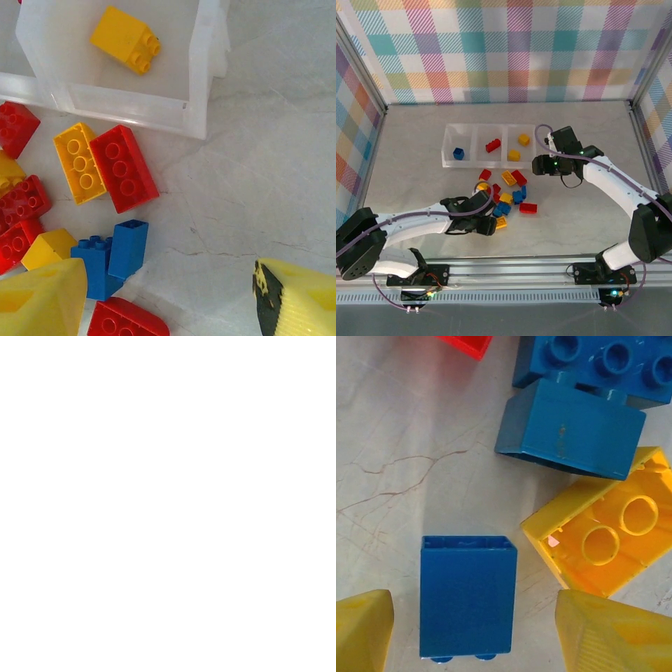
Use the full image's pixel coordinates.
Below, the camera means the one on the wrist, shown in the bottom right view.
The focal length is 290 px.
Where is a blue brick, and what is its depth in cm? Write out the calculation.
Location: (467, 595)
Endpoints: (467, 655), (469, 536)
Size in the image = √((469 - 467)² + (655 - 536)²) = 119 px
Real size ≈ 4.0 cm
Depth = focal length · real size / size in the image = 290 · 4.0 / 119 = 9.7 cm
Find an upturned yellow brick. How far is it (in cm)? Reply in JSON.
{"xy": [612, 529], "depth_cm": 9.5}
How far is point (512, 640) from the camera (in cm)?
11.6
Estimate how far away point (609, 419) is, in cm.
7.6
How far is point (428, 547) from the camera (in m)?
0.093
